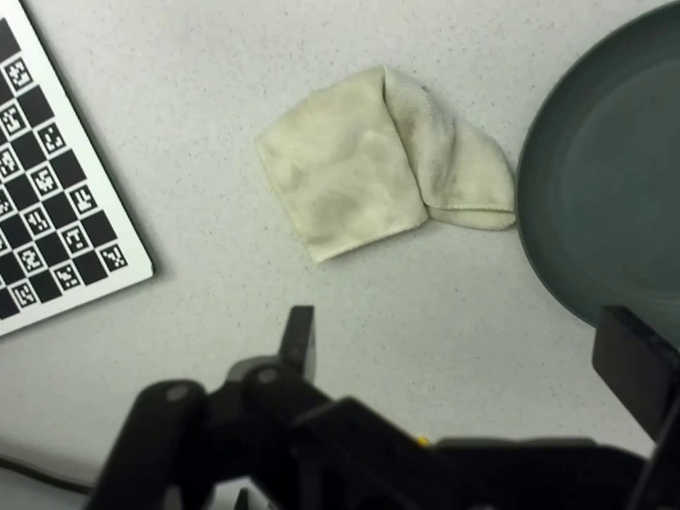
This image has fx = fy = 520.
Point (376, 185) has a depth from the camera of forty-two centimetres.
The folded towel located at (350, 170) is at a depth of forty-one centimetres.
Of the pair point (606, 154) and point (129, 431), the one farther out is point (606, 154).
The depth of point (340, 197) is forty-three centimetres.
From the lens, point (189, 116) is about forty-seven centimetres away.
